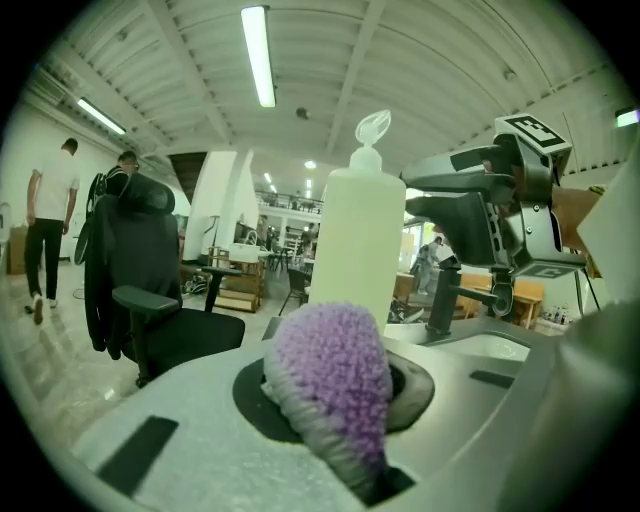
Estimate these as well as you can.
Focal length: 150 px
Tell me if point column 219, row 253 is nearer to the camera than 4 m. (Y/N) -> Y
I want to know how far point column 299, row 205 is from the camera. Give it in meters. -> 4.08 m.
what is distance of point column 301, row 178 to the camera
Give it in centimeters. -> That's 418 cm.
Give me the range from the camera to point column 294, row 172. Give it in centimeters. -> About 407 cm.
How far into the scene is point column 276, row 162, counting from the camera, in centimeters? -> 389 cm, roughly.
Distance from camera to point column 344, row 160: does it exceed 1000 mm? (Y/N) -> Y
